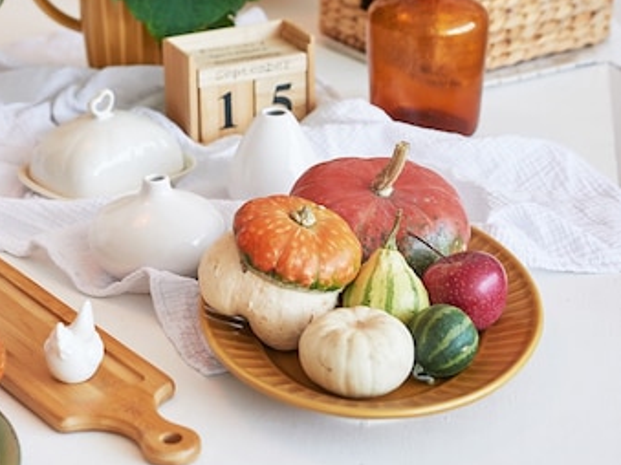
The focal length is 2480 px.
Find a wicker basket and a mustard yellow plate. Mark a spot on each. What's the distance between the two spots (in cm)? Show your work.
Wicker basket: pixel (508, 11), depth ~ 248.1 cm
Mustard yellow plate: pixel (411, 392), depth ~ 185.5 cm
Gap in the image plane ~ 33.1 cm
Depth gap = 248.1 - 185.5 = 62.6 cm
Total distance = sqrt(gap in the image plane**2 + depth gap**2) = sqrt(33.1**2 + 62.6**2) = 70.8 cm
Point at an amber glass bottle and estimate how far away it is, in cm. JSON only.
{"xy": [427, 48], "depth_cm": 230.0}
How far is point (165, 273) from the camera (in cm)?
202.3
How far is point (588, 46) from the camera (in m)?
2.564
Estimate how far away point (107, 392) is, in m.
1.887
